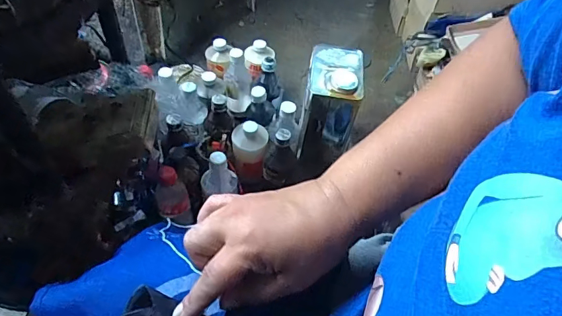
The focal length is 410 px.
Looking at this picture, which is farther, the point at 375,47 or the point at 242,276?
the point at 375,47

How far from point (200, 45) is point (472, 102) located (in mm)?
1068

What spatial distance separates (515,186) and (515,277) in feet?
0.118

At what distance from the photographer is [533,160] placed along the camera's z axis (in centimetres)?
15.8

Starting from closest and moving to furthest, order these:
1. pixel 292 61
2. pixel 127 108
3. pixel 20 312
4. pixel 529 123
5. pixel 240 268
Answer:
pixel 529 123, pixel 240 268, pixel 127 108, pixel 20 312, pixel 292 61

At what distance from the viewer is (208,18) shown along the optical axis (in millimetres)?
1229

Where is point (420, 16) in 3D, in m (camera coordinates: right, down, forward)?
(0.373, -0.376, 1.104)

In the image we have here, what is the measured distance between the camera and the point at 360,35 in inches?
52.57

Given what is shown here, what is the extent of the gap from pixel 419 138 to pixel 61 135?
45.8cm

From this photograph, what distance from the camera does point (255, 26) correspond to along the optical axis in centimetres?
125.7

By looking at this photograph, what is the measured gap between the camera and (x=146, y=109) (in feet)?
1.918

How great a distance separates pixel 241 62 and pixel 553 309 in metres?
0.859

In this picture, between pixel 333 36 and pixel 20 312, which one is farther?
pixel 333 36

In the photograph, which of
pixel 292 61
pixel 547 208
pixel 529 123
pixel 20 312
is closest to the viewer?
pixel 547 208

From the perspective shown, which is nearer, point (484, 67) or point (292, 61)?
point (484, 67)

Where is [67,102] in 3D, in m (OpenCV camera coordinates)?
(-0.318, -0.082, 0.617)

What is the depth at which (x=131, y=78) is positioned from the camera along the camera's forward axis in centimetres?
66.0

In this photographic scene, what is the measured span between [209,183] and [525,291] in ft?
2.131

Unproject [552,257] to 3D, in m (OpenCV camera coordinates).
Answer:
(0.090, 0.033, 0.137)

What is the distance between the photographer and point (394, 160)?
291 millimetres

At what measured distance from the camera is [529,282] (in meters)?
0.137

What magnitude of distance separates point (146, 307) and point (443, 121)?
0.245 meters

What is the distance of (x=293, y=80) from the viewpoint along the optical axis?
1123 millimetres
